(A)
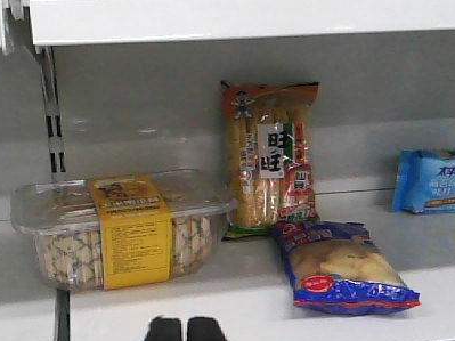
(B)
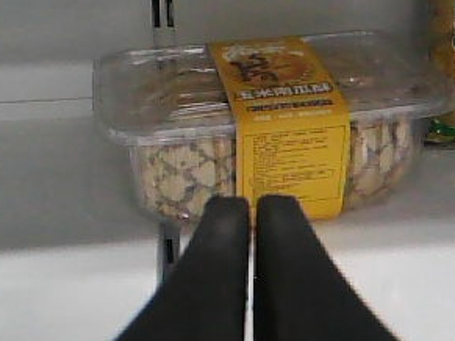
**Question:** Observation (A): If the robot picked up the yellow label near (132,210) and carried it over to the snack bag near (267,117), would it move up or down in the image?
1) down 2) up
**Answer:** 2

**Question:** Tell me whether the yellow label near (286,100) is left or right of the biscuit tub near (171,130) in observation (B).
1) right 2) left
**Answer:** 1

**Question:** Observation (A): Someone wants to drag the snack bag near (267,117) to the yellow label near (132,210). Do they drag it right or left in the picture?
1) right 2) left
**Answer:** 2

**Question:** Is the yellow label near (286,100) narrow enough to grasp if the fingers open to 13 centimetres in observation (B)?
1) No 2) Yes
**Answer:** 2

